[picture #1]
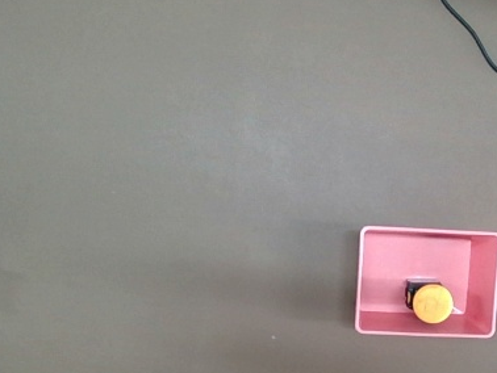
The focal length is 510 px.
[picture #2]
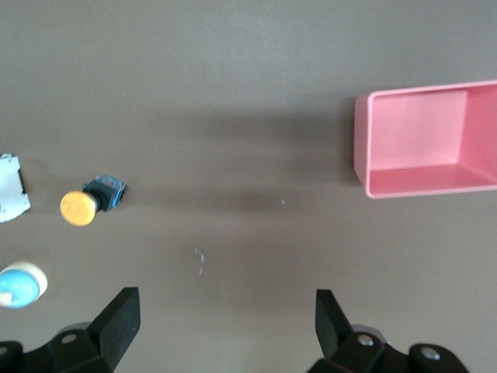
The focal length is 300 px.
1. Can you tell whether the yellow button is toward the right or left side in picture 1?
Right
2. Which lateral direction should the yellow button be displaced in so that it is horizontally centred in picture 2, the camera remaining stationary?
Right
